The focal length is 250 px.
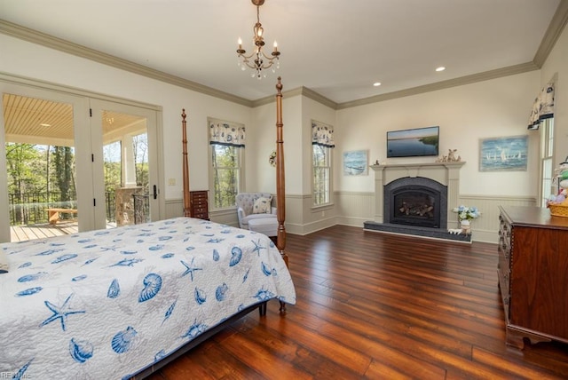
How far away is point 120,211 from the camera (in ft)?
12.0

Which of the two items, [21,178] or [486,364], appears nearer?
[486,364]

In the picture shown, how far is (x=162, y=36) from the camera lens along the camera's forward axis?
119 inches

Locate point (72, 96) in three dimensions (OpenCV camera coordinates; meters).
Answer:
(-2.70, -1.20, 3.19)

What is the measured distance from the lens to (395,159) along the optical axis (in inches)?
208

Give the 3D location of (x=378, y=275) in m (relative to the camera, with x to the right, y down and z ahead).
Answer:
(1.14, 1.03, 3.01)

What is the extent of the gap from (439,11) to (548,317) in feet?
9.52

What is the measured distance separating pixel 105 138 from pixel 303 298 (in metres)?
3.41

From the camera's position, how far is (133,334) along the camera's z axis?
1319 millimetres

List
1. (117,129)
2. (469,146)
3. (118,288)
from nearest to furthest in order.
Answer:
(118,288), (117,129), (469,146)

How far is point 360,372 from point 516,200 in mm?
4391

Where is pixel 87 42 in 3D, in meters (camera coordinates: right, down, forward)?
(-2.44, -1.83, 3.10)

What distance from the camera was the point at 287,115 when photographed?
203 inches

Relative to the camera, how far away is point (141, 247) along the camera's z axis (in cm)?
179

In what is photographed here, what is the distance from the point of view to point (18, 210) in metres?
2.88

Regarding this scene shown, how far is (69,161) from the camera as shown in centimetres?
322

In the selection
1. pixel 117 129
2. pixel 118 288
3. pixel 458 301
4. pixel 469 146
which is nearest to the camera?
pixel 118 288

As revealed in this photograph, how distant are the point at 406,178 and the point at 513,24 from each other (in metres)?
2.81

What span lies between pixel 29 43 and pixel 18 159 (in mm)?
1330

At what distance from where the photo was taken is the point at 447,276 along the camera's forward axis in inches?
116

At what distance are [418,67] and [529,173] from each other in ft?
8.16

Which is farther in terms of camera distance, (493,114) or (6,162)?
(493,114)
